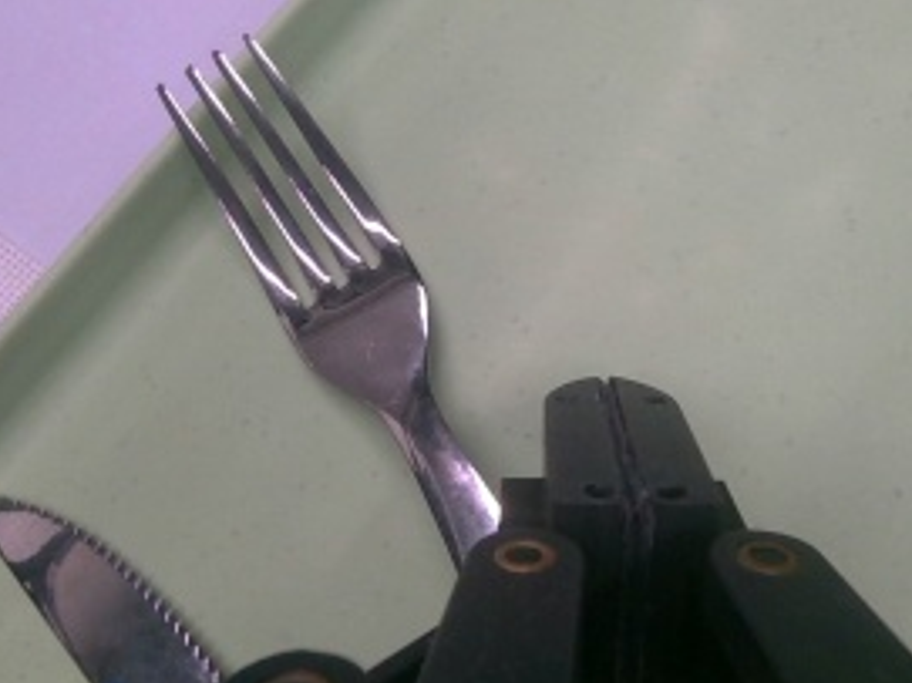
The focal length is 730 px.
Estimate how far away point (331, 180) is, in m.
0.132
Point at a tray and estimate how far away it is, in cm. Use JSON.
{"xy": [843, 213], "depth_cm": 12.2}
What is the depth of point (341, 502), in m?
0.117
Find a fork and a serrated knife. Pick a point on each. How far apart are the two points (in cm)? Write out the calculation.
Fork: at (358, 324), depth: about 12.4 cm
Serrated knife: at (143, 661), depth: about 11.1 cm
Gap across the image: about 6.1 cm
Depth gap = 12.4 - 11.1 = 1.3 cm
Straight-line distance = sqrt(gap across the image^2 + depth gap^2) = sqrt(6.1^2 + 1.3^2) = 6.2 cm
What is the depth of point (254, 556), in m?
0.115
